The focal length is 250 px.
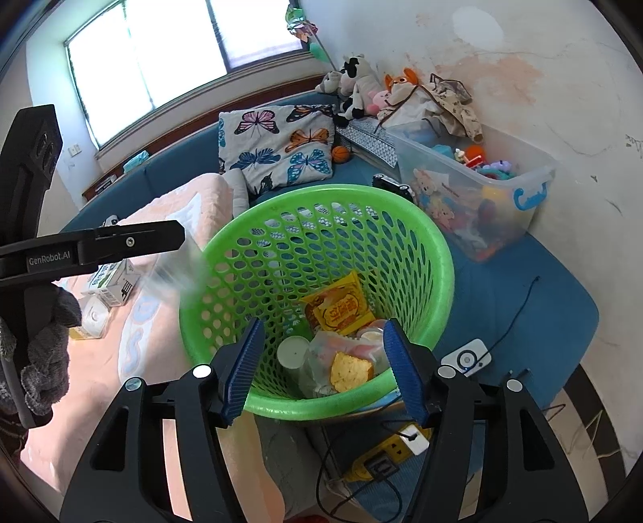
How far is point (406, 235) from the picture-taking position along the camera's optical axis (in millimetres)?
270

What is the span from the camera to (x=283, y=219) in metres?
0.331

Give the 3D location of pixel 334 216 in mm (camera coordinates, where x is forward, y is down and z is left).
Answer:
(334, -58, -14)

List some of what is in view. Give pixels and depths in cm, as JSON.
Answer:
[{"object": "snack wrapper", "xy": [337, 310], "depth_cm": 34.3}, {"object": "white lid", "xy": [293, 354], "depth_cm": 33.0}, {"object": "cup", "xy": [176, 270], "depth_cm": 14.6}, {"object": "orange peel", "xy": [349, 370], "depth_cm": 28.3}]

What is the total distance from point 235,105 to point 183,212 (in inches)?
48.41

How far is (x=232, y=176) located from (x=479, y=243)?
1.021 meters

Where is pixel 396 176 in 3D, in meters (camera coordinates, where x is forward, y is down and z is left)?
(0.824, -0.297, -0.258)

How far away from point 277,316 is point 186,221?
235 millimetres

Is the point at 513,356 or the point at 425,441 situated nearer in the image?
the point at 425,441

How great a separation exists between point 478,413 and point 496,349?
0.454 m

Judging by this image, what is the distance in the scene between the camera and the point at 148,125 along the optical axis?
1.386 meters

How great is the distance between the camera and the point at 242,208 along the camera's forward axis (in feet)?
2.923

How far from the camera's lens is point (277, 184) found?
105.8 centimetres

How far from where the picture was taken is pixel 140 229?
0.113 meters

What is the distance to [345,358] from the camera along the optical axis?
0.290 metres

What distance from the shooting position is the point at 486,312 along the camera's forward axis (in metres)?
0.442

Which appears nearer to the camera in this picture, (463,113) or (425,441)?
(425,441)

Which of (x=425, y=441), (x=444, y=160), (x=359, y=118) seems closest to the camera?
(x=425, y=441)
